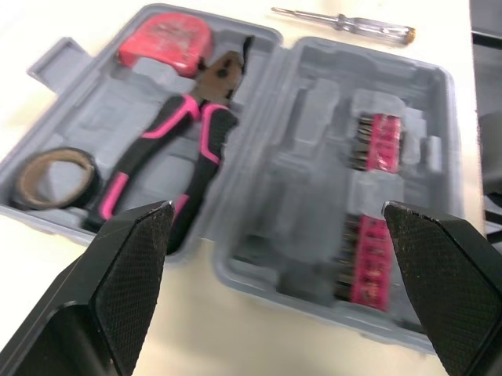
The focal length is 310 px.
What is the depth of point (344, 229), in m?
0.170
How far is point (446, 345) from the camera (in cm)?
7.0
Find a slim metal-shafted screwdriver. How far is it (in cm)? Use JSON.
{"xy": [400, 34], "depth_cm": 27.8}
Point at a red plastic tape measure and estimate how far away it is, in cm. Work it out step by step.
Pixel: (175, 39)
Endpoints: (131, 35), (211, 50)
Size in pixels = √((211 − 131)² + (50 − 35)²) = 81 px
Real size ≈ 6.0 cm
Depth = focal length × real size / size in pixels = 310 × 6.0 / 81 = 23.0 cm
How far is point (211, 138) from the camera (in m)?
0.188
